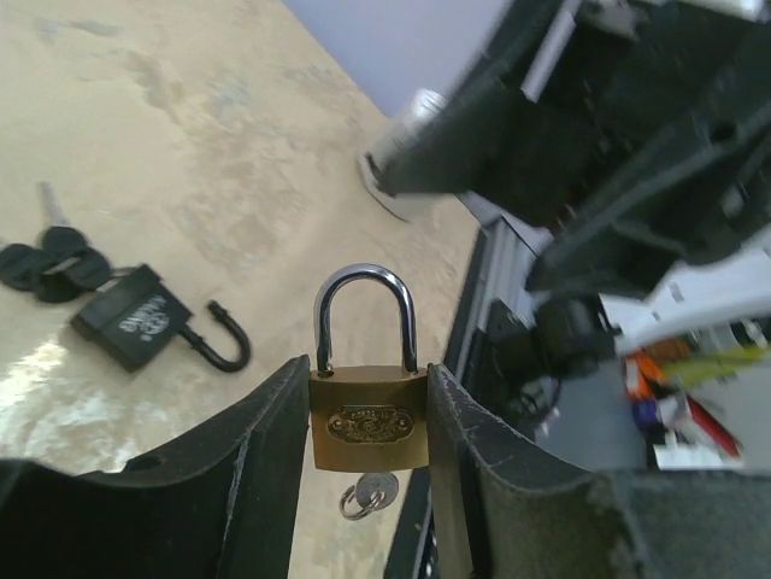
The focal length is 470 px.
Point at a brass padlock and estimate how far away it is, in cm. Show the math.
Pixel: (368, 409)
Edges: (368, 264), (368, 471)
Span in the image = 471 - 264 = 207 px
True span: about 6.4 cm
Distance = focal length * true span / span in the image = 470 * 6.4 / 207 = 14.5 cm
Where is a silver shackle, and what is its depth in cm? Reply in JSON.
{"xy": [359, 272], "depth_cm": 14.1}
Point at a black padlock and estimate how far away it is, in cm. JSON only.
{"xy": [133, 320], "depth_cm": 28.4}
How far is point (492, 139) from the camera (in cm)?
20.8
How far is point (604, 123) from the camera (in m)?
0.19
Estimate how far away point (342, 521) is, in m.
0.35
